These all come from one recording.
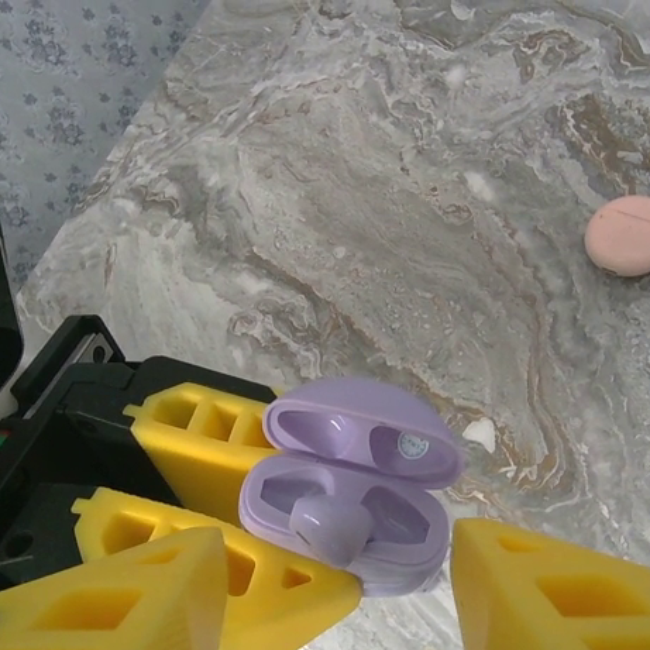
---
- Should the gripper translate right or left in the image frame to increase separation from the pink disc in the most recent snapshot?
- Left
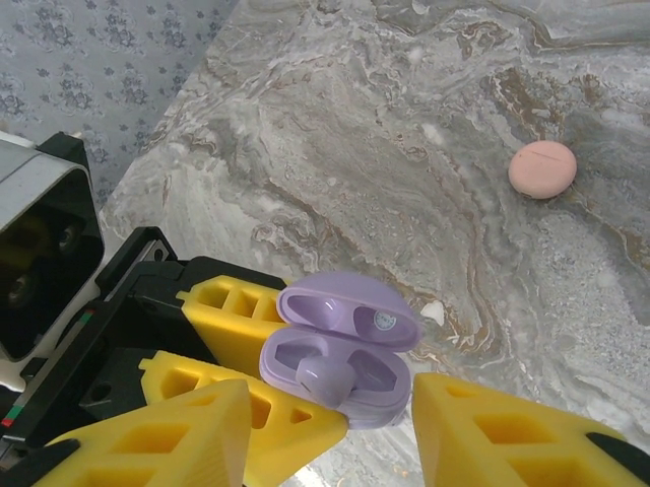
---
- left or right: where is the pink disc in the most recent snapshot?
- Right
